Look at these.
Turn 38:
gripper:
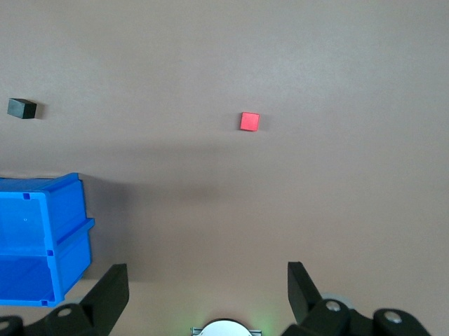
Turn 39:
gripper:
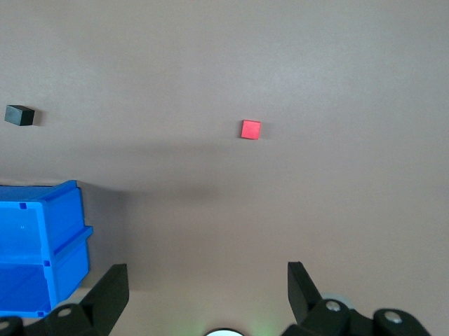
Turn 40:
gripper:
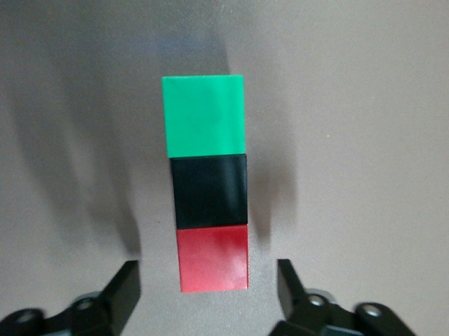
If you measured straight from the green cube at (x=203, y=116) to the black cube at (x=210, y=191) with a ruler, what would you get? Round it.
3 cm
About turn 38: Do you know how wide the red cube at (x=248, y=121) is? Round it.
4 cm
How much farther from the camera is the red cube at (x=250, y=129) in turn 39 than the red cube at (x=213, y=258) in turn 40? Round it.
42 cm
